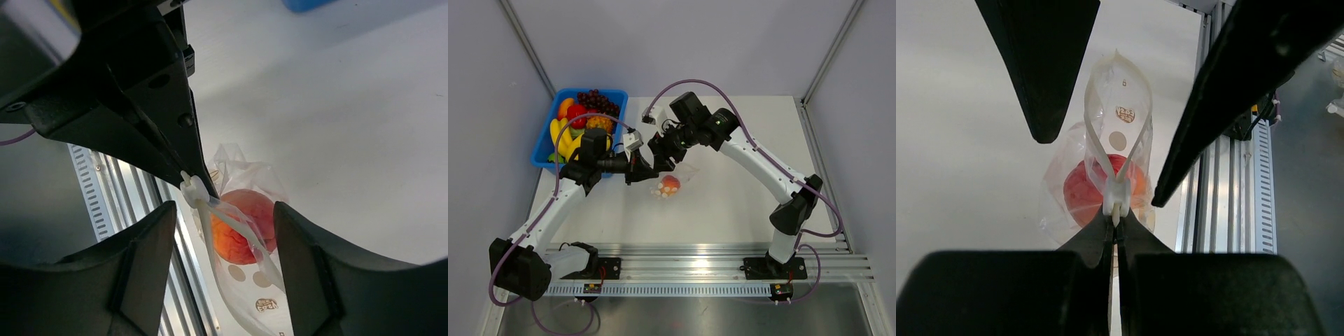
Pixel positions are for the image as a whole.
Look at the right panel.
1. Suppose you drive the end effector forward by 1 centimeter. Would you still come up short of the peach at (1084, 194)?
Yes
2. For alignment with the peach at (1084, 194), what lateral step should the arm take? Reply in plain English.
The lateral offset of the peach at (1084, 194) from the gripper fingertips is 2.4 centimeters left.
